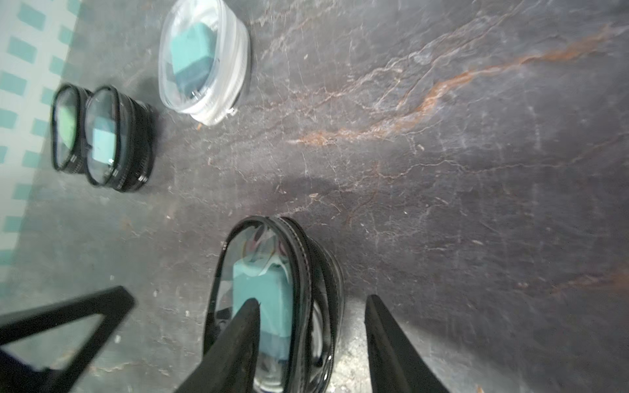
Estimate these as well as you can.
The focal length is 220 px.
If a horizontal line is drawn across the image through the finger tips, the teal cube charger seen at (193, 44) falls above it.
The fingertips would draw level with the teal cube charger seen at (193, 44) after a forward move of 15.5 cm.
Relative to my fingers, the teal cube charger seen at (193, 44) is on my left.
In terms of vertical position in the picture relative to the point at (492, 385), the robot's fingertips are further up.
